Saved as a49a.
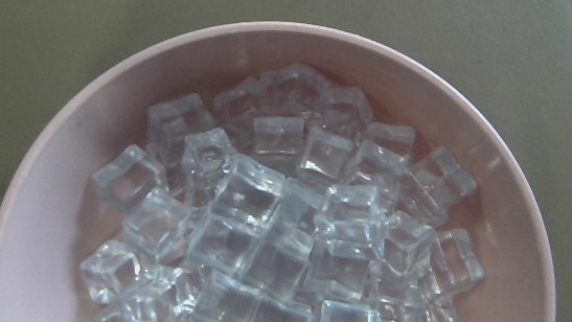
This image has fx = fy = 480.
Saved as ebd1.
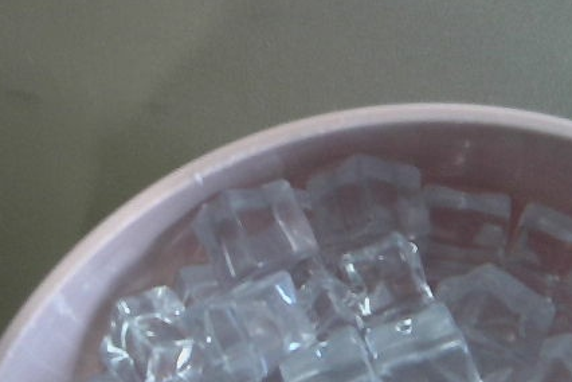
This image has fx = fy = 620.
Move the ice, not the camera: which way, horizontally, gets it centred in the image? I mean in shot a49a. Right.
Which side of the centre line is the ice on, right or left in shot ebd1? Right.
